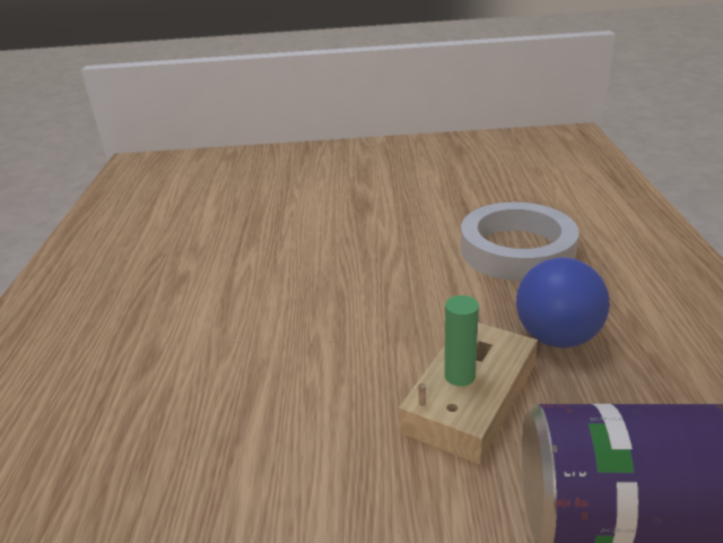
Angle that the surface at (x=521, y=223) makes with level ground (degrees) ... 90 deg
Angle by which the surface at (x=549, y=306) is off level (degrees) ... 63 deg
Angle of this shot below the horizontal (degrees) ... 33 deg
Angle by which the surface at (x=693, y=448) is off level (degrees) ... 20 deg
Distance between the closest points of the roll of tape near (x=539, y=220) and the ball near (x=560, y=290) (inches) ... 2 inches
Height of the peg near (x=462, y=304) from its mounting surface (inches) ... 2 inches
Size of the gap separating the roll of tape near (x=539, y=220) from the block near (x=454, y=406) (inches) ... 4 inches
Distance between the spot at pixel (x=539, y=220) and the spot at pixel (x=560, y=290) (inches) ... 7 inches
